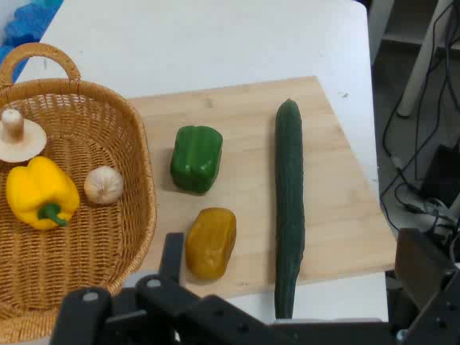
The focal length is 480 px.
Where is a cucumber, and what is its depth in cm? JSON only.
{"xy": [289, 206], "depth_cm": 60.3}
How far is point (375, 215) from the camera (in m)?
0.64
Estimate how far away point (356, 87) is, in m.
0.79
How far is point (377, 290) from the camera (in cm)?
57.5
